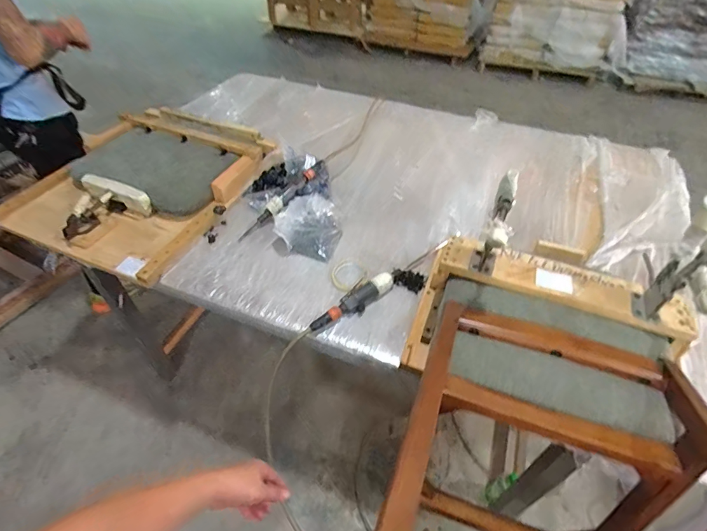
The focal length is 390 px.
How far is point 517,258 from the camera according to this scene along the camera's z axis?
88.0 centimetres

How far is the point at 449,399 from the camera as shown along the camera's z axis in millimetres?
688

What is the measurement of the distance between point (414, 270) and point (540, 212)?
45.8 centimetres

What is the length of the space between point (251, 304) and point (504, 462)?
1049 millimetres

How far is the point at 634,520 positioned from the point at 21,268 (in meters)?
2.367

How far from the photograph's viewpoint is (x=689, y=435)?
24.73 inches

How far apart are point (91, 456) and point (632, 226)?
194.3 cm

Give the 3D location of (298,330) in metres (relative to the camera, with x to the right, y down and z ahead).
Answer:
(-0.120, 0.142, 0.861)

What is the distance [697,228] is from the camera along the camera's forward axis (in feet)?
2.267

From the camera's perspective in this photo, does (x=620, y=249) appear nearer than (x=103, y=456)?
Yes

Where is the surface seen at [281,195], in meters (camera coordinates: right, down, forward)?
(-0.204, -0.197, 1.114)

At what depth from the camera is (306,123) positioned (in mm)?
1499

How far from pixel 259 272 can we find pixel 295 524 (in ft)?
2.616

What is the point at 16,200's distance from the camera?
1.115 metres

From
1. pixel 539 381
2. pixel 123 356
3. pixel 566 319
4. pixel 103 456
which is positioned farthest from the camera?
pixel 123 356

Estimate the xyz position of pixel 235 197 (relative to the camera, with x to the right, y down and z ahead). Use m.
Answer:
(-0.348, -0.202, 1.165)

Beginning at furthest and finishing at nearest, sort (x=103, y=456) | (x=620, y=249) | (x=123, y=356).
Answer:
(x=123, y=356), (x=103, y=456), (x=620, y=249)

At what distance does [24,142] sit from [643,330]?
5.782 feet

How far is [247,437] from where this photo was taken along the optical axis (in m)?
1.442

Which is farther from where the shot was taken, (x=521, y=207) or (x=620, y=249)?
(x=521, y=207)

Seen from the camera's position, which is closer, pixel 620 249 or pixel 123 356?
pixel 620 249

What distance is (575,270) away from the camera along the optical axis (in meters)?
0.864

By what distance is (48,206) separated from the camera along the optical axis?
107.6 cm
